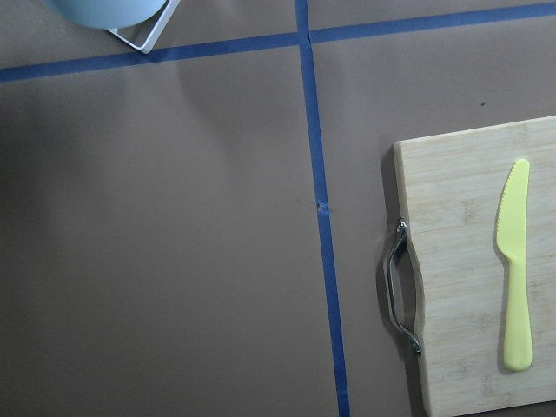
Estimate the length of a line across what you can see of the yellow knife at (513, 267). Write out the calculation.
True size ≈ 16.3 cm
Edges: (512, 168), (515, 370)
Size in the image = √((515 − 512)² + (370 − 168)²) = 202 px
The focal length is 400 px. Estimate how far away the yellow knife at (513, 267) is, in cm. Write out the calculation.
Depth = focal length × true size / size in the image = 400 × 16.3 / 202 = 32.3 cm
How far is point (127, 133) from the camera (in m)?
0.31
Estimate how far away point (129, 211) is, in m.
0.32
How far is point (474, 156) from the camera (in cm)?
30.8
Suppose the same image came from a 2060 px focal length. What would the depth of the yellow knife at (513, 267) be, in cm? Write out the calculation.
Depth = focal length × true size / size in the image = 2060 × 16.3 / 202 = 166.2 cm
